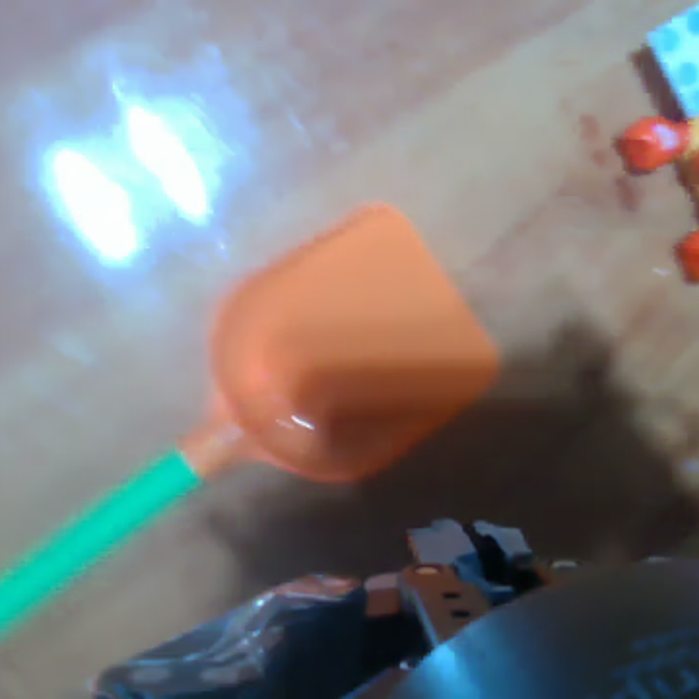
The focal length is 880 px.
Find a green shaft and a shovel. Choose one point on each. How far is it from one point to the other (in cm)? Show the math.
Green shaft: at (2, 602), depth: about 36.7 cm
Shovel: at (352, 346), depth: about 37.5 cm
Offset across the image: about 18.1 cm
Depth offset = 37.5 - 36.7 = 0.8 cm
Distance = sqrt(offset across the image^2 + depth offset^2) = sqrt(18.1^2 + 0.8^2) = 18.1 cm
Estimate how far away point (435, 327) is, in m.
0.376
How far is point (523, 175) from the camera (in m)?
0.382
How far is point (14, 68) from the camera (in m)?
0.361
